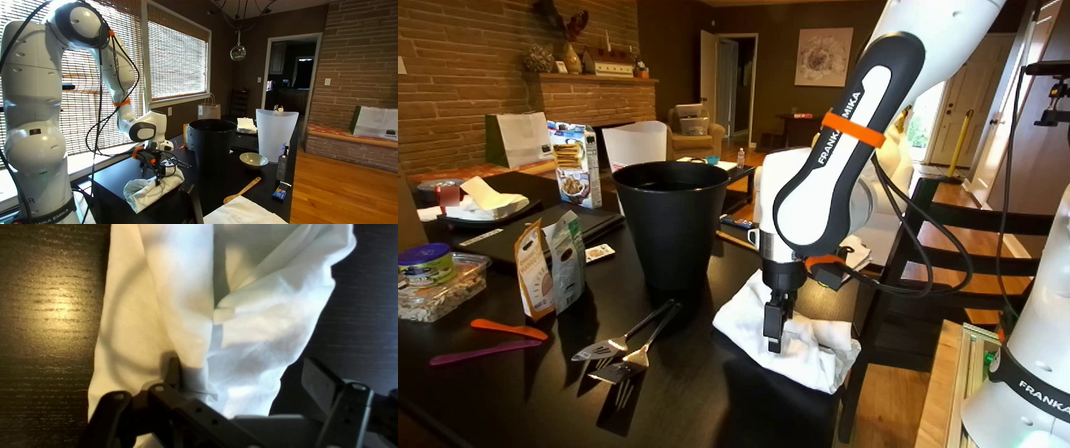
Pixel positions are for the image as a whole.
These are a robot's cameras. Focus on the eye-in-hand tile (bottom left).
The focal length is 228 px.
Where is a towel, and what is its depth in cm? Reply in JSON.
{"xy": [183, 286], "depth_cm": 13.7}
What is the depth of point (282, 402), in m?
0.22
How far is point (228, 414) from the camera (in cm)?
17.7
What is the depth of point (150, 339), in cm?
16.6
